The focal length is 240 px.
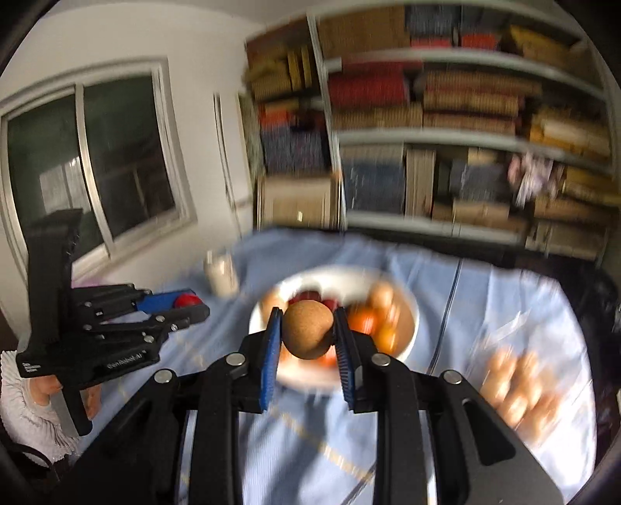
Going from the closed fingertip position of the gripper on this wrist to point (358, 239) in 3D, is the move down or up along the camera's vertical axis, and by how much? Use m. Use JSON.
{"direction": "up", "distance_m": 0.083}

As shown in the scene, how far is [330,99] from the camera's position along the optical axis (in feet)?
3.758

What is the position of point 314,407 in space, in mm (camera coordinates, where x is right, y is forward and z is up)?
(10, 252, -187)

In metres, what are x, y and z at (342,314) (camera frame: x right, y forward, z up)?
(0.017, 0.112, -0.028)

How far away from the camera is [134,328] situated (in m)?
0.131

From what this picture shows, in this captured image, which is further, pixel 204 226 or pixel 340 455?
pixel 204 226

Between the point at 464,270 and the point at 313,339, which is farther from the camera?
the point at 464,270

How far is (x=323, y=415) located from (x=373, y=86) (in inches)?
52.85

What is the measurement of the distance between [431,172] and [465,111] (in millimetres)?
424

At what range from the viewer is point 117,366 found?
99mm

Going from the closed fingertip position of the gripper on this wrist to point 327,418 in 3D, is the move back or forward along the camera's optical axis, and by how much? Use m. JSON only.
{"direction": "forward", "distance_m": 0.103}

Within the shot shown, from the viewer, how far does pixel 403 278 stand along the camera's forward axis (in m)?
0.470

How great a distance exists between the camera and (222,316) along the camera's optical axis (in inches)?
17.47

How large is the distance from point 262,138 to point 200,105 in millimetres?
576

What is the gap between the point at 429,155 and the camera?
3.682 ft

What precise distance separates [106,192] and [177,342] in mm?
1214

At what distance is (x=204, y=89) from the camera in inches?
48.24

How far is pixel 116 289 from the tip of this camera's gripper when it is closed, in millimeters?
193

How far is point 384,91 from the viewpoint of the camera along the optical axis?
0.966 m

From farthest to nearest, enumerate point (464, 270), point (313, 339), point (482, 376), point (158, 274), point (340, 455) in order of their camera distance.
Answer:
point (158, 274)
point (464, 270)
point (482, 376)
point (340, 455)
point (313, 339)

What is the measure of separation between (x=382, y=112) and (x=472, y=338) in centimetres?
122.6

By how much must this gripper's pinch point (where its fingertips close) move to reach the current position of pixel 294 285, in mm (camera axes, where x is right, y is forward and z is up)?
(-25, 322, -20)

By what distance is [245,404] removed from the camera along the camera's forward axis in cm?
6.6

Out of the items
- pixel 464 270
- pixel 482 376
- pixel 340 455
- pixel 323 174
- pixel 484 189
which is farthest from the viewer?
pixel 323 174

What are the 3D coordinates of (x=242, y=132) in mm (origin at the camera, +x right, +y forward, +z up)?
(-474, 1551, 908)

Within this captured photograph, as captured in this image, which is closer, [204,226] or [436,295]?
[436,295]

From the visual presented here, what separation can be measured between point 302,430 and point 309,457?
37 millimetres
